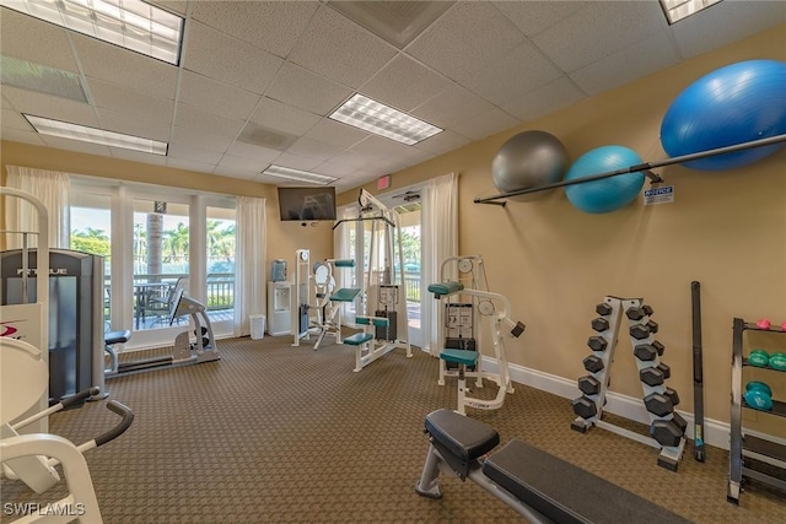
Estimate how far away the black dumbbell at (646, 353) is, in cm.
214.8
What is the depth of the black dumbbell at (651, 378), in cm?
210.5
